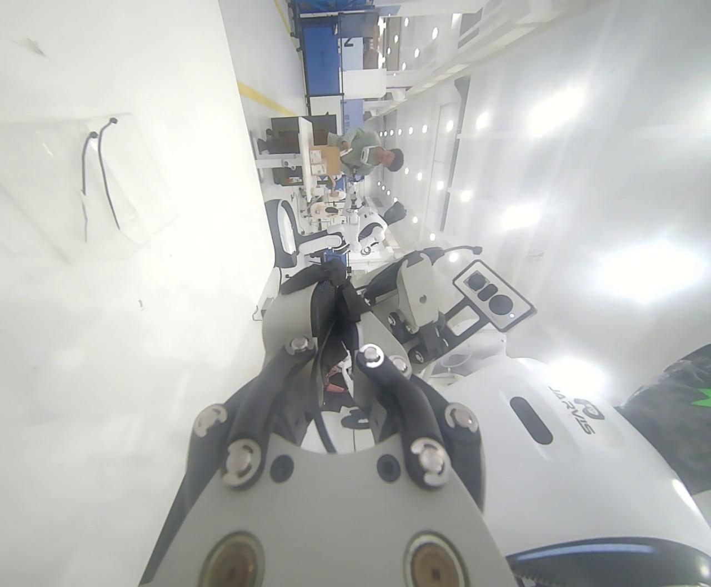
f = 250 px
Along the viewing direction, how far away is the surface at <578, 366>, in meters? 3.686
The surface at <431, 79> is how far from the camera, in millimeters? 5373
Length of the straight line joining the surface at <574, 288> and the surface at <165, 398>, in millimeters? 4928
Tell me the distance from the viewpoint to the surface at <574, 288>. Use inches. 142.9
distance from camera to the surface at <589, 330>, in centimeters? 351.2
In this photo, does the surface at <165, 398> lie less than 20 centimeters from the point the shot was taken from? No.
